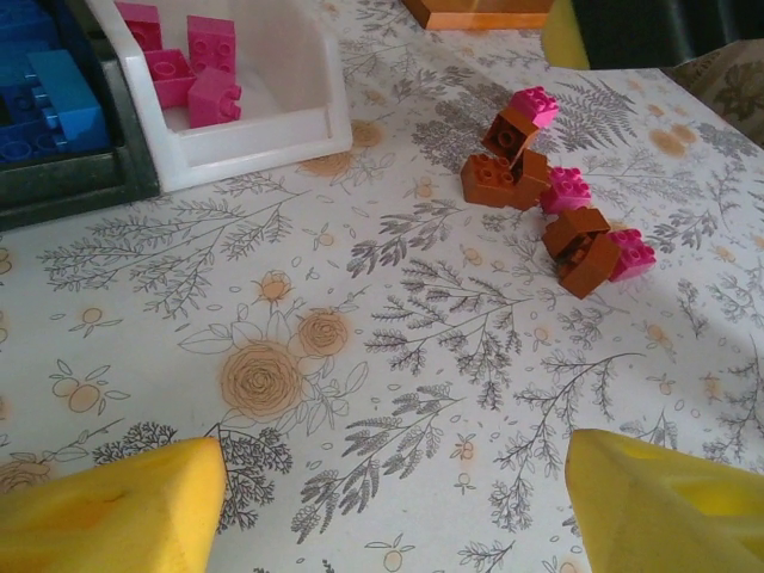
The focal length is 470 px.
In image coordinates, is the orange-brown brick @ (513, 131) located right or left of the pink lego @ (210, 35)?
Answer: right
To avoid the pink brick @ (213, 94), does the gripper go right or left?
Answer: right
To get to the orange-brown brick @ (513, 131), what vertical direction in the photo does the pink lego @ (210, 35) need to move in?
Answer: down
